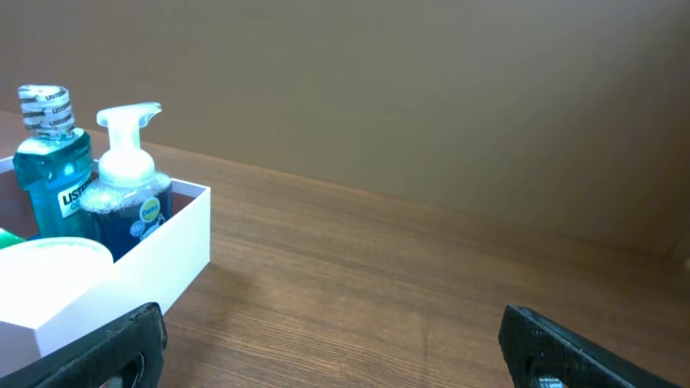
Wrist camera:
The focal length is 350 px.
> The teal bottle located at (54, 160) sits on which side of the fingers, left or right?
left
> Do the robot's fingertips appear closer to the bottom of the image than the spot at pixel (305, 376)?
no
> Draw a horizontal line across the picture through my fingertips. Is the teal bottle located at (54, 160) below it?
no
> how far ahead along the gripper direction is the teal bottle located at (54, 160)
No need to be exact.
roughly 19 centimeters
